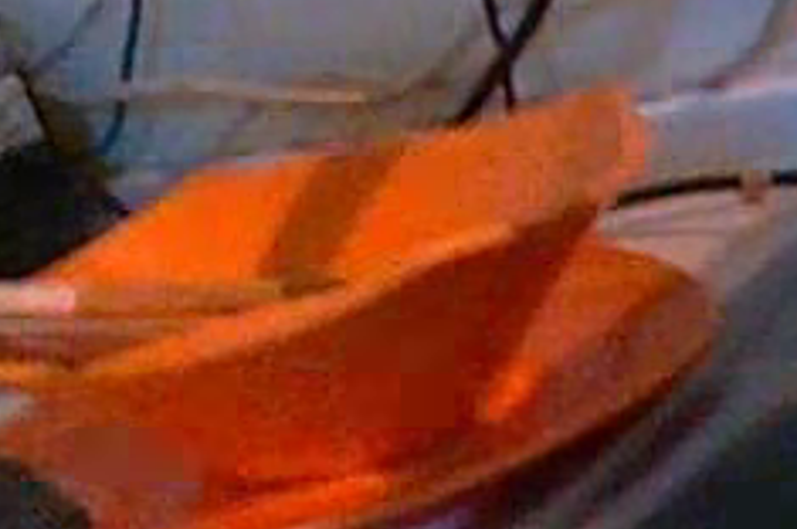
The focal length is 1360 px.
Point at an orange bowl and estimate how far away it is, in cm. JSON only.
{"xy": [429, 272], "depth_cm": 27.6}
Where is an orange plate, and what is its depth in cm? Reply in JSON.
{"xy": [625, 323], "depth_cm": 35.1}
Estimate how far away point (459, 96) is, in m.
0.521
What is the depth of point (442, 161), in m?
0.417
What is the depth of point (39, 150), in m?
0.666
